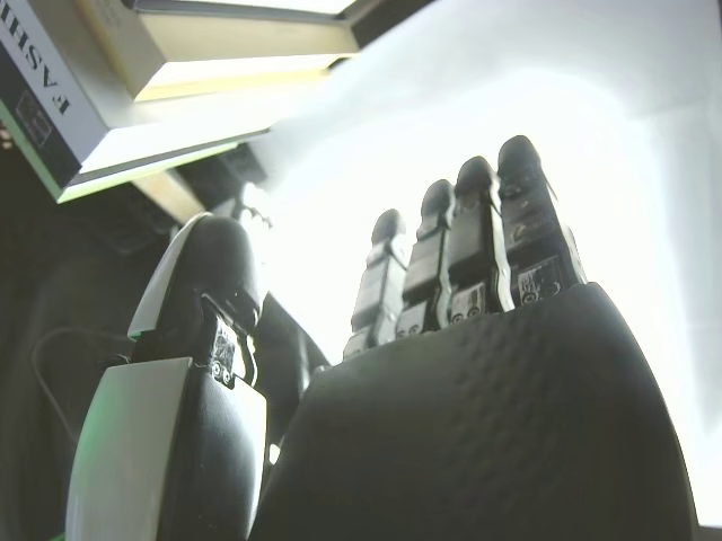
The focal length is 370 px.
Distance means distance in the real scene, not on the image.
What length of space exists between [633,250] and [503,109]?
0.211m

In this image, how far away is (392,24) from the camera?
0.397 metres

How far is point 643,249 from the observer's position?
0.405m

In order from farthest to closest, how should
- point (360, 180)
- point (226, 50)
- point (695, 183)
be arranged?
point (360, 180)
point (695, 183)
point (226, 50)

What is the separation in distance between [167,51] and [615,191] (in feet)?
1.328

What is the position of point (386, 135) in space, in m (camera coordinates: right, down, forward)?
(0.000, -0.192, 0.469)

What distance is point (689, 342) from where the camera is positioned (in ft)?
1.438

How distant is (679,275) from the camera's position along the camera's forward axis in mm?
403

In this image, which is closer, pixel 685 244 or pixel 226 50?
pixel 226 50

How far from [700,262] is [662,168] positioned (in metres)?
0.112

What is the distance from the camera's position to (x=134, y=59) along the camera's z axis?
0.508 feet

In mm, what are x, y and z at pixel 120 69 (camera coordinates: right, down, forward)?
(-117, -96, 161)

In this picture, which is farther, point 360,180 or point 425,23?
point 360,180

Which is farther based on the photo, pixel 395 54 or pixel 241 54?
pixel 395 54

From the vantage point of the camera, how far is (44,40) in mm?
149

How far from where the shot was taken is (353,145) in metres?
0.500

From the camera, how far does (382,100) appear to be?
0.448m

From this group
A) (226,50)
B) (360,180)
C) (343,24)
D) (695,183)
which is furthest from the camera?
(360,180)

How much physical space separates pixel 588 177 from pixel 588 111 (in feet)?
0.219

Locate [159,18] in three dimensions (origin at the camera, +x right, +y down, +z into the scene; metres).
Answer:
(-0.094, -0.111, 0.151)

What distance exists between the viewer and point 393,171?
1.624 ft

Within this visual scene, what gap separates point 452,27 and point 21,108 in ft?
1.179
